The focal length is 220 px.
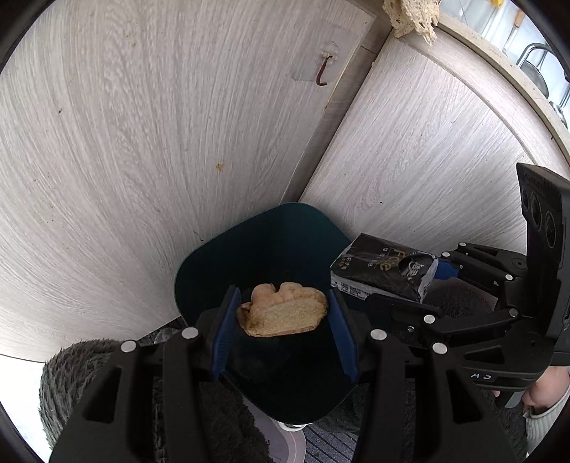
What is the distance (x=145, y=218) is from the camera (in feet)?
0.52

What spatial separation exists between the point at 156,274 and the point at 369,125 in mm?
316

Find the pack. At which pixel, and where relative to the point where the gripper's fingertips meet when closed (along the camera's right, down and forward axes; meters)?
(383, 272), offset (0.072, -0.008, 0.011)

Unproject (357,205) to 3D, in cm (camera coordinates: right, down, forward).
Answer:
(10.5, -4.2, 29.4)

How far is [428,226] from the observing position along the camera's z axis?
8.70 inches

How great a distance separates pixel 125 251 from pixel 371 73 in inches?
12.59

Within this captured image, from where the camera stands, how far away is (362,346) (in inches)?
2.88

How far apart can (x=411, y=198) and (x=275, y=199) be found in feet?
0.58

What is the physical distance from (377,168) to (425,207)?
7.7 cm

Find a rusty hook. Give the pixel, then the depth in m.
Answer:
[320,76], 0.142 m

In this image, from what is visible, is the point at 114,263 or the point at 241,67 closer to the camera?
the point at 241,67

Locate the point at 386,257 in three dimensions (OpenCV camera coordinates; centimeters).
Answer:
(7.8, 1.6, 15.1)

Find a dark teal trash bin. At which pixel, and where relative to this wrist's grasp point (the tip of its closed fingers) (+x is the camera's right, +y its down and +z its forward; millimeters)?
[249,242], offset (-45, -25, 162)

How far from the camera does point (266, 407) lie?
0.529 feet

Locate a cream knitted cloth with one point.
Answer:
[413,17]

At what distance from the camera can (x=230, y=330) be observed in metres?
0.09

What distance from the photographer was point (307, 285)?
0.40m

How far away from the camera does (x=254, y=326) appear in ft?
0.34

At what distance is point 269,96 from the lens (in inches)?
5.49

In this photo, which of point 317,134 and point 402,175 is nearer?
point 402,175

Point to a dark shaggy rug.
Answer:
(71, 373)

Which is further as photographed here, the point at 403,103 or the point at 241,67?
the point at 403,103
